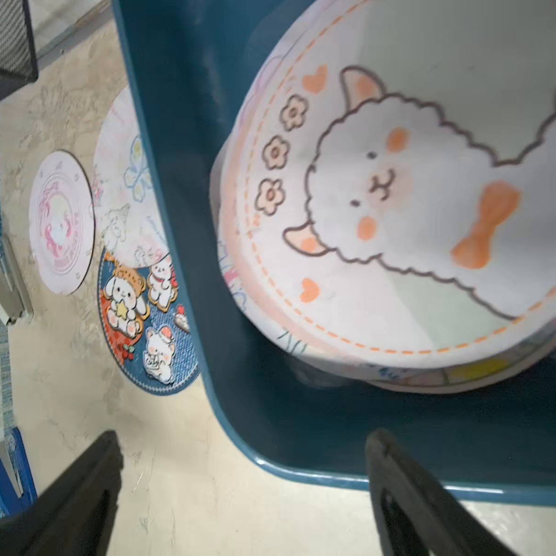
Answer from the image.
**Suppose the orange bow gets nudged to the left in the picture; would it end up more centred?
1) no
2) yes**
2)

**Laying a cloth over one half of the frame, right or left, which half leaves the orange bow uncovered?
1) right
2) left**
2)

